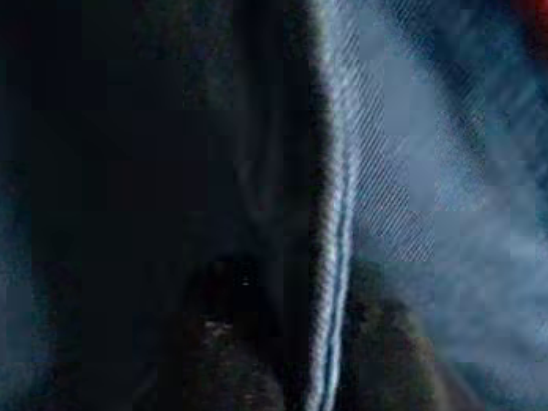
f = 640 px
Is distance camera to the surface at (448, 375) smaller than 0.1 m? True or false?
true
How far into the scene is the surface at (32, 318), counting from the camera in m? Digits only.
0.11
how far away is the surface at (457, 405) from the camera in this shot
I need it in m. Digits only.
0.06
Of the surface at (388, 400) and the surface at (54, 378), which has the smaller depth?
surface at (388, 400)
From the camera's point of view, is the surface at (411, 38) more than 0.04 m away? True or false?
true
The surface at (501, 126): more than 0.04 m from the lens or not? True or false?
true
